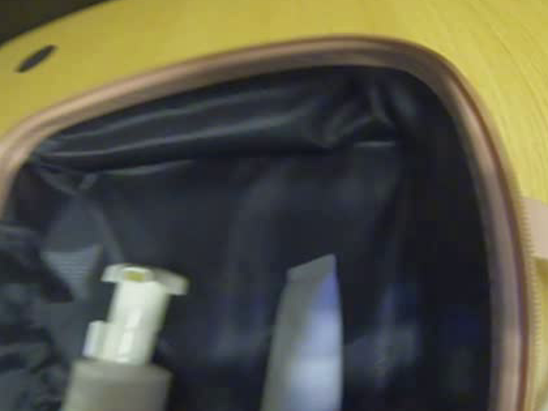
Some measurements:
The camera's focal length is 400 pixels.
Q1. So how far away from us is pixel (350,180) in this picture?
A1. 7.6 inches.

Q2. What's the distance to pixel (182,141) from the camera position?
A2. 7.7 inches.

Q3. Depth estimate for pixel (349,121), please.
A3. 7.3 inches.

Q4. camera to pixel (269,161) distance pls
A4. 8.1 inches.

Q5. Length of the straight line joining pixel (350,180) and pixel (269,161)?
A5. 1.7 inches.

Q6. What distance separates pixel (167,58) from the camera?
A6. 10.7 inches.

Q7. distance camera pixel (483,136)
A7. 4.8 inches.

